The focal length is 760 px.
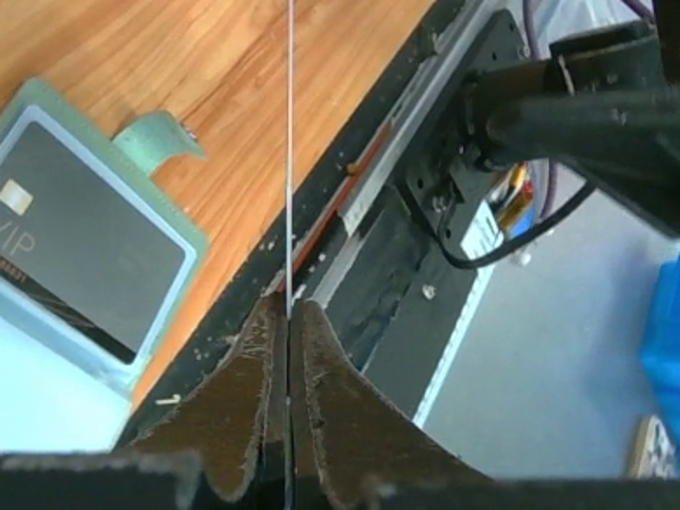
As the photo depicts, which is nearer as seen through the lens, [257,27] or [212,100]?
[212,100]

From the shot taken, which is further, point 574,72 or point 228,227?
point 574,72

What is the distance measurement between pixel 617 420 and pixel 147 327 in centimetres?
51.4

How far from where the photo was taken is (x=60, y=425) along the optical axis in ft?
0.852

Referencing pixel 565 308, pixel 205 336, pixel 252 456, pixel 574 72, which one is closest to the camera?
pixel 252 456

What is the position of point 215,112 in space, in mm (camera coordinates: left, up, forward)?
(57, 65, 341)

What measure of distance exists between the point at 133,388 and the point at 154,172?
89 mm

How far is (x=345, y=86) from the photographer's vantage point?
414mm

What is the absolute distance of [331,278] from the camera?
398mm

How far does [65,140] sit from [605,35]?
11.50 inches

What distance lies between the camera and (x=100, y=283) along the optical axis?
279mm

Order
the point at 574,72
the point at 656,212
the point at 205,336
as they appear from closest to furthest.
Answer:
1. the point at 656,212
2. the point at 205,336
3. the point at 574,72

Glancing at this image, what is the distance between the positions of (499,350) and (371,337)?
14.4 centimetres

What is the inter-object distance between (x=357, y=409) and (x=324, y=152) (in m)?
0.315

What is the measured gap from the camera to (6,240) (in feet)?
0.823

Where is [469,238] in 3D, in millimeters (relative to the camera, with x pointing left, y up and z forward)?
(-84, 11, 502)

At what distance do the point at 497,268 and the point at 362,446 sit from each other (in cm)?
46.3

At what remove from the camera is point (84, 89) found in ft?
0.948

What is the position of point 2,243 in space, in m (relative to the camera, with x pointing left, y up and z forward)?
(0.114, 0.004, 0.249)

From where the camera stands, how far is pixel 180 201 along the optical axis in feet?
1.058

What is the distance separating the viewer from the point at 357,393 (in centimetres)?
9.7

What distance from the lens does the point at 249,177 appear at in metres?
0.355

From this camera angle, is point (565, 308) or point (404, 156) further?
point (565, 308)
